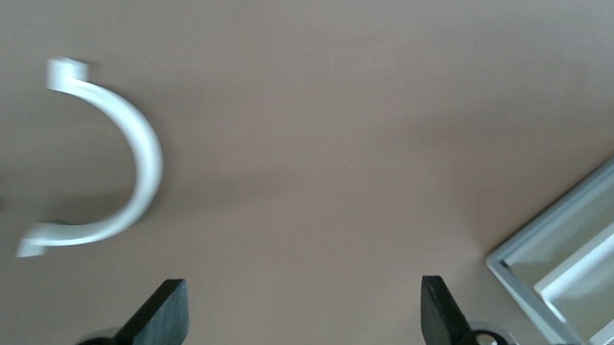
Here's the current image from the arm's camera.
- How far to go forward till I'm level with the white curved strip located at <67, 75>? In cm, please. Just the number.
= 19.3
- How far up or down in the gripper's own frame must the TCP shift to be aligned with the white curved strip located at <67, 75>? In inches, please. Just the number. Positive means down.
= -3.9
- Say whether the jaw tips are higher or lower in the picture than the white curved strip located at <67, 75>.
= lower
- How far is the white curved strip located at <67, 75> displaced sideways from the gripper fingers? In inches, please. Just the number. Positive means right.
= -8.8
